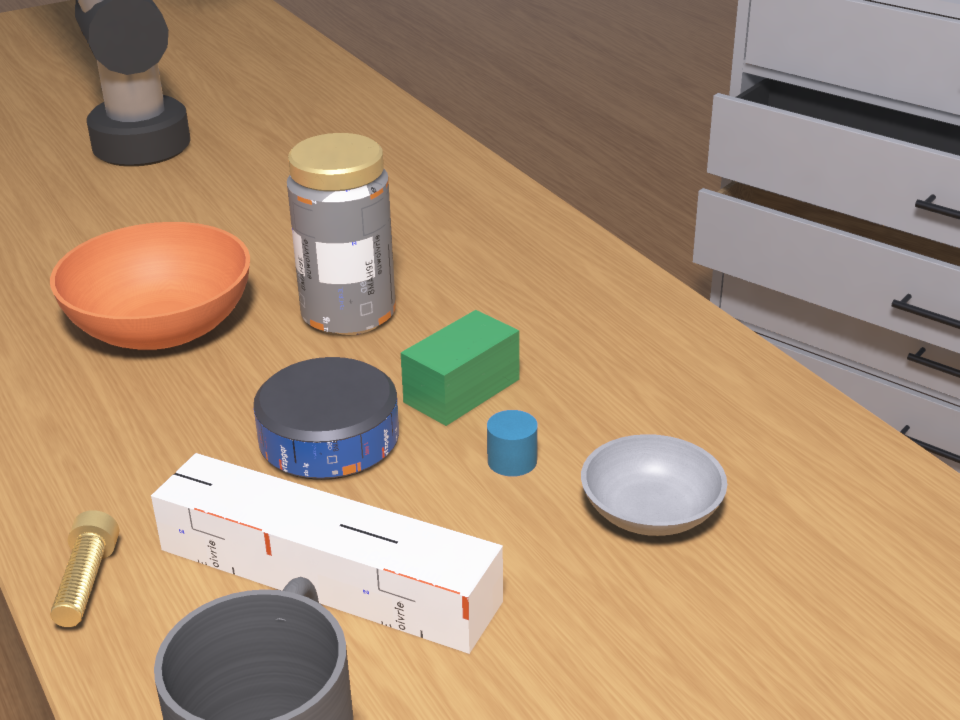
[request] Out of pixel <520, 94> and the bolt near <83, 564>, which one is the farther away? Reply in plain English.
[reply] Pixel <520, 94> sits farther back.
[request] Please report the distance between the lens and pixel <106, 286>. Give it in millimeters. Reply in plain English.
[reply] I'd say 930 millimeters.
[request] What's the depth to the bowl near <653, 483>? Give it in millimeters. Reply in plain English.
[reply] Somewhere near 758 millimeters.
[request] Compute the norm of the vector from the bolt near <83, 564> to pixel <520, 94>. Give it in millimeters. Reply in plain English.
[reply] Straight line: 2851 millimeters.
[request] What's farther from the viewpoint: pixel <321, 368> or pixel <706, 276>? Reply in plain English.
[reply] I think pixel <706, 276>.
[request] Quick one: depth of the can near <326, 418>? Give it in millimeters. Reply in plain English.
[reply] Roughly 762 millimeters.
[request] Figure out whether pixel <101, 251> or pixel <272, 429> is nearer the camera. Reply in plain English.
[reply] I'd say pixel <272, 429>.
